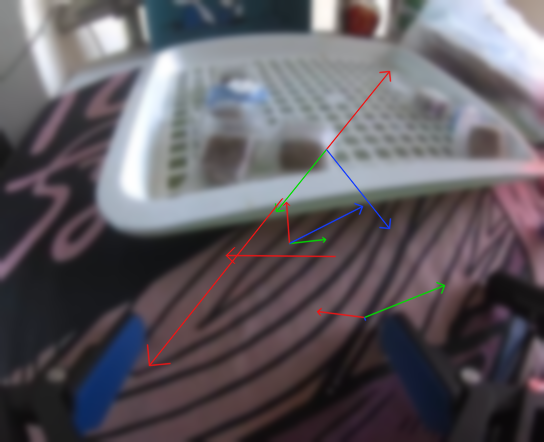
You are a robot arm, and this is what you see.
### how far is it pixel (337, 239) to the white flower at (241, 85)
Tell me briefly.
approx 11.7 cm

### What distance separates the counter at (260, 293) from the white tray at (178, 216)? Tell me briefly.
Just about 4.9 cm.

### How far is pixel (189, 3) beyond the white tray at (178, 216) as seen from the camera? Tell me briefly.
20.9 cm farther.

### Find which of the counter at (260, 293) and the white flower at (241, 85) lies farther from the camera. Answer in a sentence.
It would be the white flower.

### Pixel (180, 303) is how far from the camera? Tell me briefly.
Depth: 11.5 cm.

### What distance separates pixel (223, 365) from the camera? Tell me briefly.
9.9 cm from the camera.

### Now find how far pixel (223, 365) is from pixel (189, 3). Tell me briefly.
Estimated: 44.5 cm.

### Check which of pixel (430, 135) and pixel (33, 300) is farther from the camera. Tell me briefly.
Pixel (430, 135), by depth.

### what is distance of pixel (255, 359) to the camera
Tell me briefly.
Roughly 10.1 cm from the viewpoint.

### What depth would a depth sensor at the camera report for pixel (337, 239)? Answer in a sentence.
The depth is 13.9 cm.

